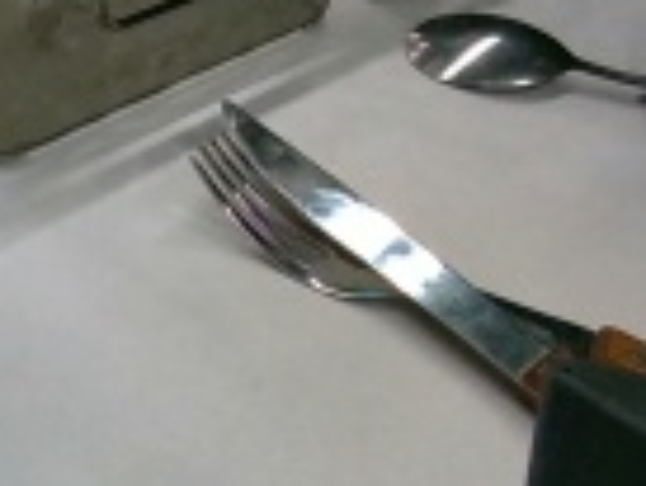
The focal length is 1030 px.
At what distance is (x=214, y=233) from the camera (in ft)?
0.882

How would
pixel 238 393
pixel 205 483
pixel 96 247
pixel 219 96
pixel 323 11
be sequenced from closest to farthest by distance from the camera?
pixel 205 483
pixel 238 393
pixel 96 247
pixel 219 96
pixel 323 11

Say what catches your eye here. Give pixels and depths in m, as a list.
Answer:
- spoon (492, 54): 0.364 m

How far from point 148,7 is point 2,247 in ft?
0.302

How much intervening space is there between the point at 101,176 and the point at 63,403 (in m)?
0.080

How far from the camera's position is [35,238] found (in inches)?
9.74

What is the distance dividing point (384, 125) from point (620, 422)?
0.804 ft

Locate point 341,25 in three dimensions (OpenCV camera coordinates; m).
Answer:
(0.004, -0.073, 0.368)

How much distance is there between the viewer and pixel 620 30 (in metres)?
0.416

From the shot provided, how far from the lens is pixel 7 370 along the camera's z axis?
0.214m

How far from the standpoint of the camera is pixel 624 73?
1.247ft

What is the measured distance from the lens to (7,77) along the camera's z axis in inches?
9.68

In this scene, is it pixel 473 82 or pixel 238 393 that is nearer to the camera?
pixel 238 393

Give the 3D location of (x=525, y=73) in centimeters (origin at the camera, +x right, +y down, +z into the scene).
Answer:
(6.2, -5.4, 36.4)

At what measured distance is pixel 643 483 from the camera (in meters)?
0.086

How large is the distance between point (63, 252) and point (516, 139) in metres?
0.156

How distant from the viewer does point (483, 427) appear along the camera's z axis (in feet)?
0.802

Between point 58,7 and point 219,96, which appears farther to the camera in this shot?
point 219,96
